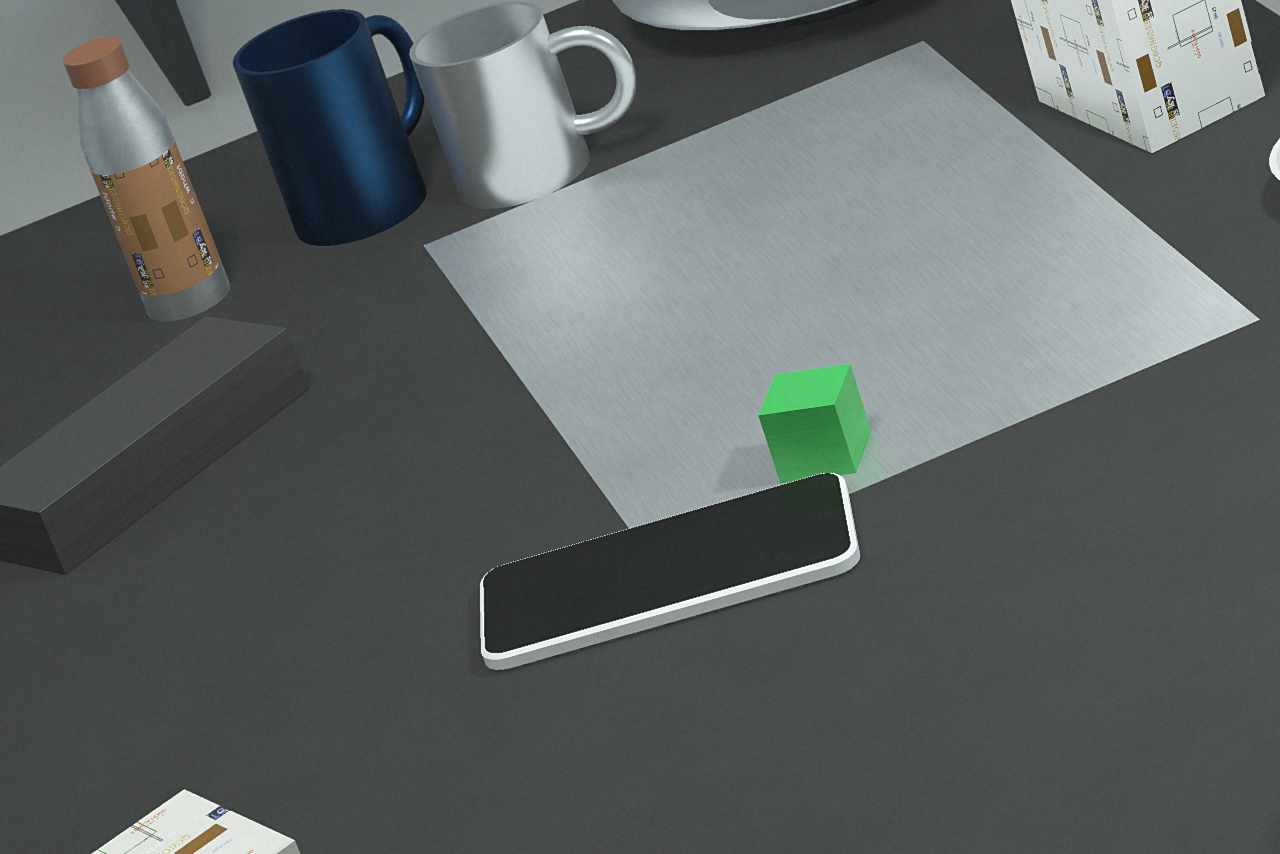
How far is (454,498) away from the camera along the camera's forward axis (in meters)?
1.817

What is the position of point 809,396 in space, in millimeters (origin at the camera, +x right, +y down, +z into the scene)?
(70, -13, 1726)

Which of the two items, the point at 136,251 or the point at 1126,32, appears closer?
the point at 1126,32

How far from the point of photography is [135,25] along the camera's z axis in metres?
5.217

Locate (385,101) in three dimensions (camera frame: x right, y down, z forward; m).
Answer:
(-0.127, -0.163, 2.084)

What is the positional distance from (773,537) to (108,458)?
35.1 centimetres

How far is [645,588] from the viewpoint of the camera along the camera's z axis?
1.679m

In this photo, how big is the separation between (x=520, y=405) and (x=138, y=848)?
0.368 m

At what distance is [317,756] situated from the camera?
165.7 cm

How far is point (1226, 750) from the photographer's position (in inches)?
57.93

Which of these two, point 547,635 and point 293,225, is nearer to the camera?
point 547,635

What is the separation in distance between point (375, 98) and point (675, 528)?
0.440 m

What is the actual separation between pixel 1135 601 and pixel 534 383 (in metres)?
0.403

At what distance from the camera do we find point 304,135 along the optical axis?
6.782 feet

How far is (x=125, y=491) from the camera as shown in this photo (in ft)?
6.178

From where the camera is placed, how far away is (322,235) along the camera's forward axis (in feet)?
6.878
